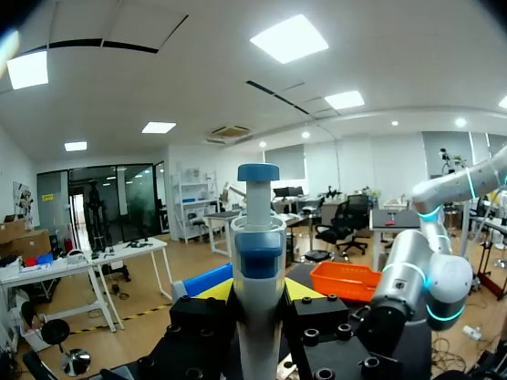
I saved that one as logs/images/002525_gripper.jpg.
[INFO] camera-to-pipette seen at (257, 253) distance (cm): 7
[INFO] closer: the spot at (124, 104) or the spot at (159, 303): spot at (159, 303)
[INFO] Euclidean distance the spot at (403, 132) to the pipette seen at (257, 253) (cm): 568
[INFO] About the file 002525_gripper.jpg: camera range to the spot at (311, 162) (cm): 567
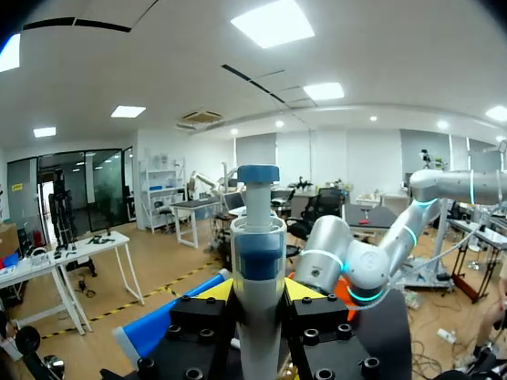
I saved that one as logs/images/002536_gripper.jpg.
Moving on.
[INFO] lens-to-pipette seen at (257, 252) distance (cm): 8
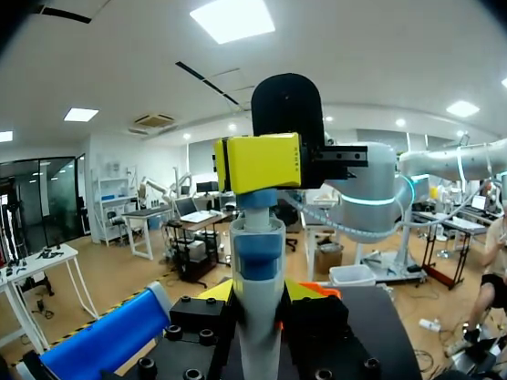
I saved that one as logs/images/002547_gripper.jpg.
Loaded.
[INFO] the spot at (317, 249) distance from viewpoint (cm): 234
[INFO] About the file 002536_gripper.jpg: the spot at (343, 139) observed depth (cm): 473
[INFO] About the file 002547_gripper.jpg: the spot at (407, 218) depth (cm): 179
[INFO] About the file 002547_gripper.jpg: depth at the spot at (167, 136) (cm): 471
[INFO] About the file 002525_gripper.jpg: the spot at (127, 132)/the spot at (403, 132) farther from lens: spot at (403, 132)
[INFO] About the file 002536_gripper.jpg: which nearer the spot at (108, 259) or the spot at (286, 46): spot at (286, 46)
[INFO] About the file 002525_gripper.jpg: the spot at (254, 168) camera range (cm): 8
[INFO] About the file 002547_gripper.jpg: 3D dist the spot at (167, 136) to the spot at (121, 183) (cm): 175
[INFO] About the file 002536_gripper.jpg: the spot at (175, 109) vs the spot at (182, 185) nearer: spot at (175, 109)
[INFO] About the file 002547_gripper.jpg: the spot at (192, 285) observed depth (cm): 200
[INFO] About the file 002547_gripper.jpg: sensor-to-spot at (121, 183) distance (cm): 407
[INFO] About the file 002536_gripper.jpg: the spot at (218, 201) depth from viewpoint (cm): 350
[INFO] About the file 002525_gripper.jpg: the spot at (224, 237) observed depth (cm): 457
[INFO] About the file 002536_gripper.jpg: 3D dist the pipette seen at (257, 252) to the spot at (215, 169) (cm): 637
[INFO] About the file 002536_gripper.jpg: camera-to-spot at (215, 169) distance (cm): 629
